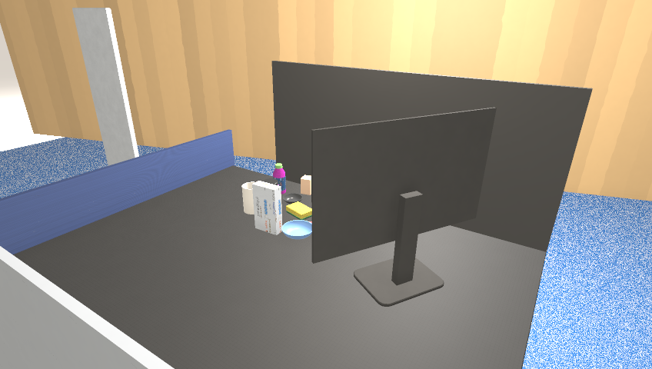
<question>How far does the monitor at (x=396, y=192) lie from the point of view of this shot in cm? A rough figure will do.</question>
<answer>Maybe 99 centimeters.</answer>
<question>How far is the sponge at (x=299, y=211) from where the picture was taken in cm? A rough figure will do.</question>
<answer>That's 145 centimeters.</answer>
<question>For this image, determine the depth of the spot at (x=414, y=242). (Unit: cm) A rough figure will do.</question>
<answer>Roughly 105 centimeters from the viewpoint.</answer>
